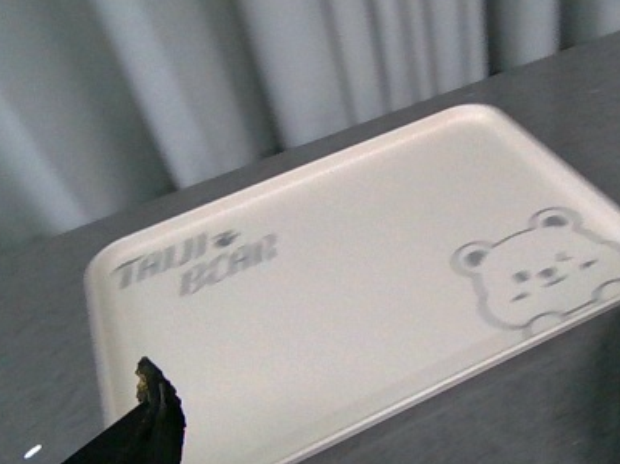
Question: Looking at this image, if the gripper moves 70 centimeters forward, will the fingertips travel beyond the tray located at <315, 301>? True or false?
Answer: true

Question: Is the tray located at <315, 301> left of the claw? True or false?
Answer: true

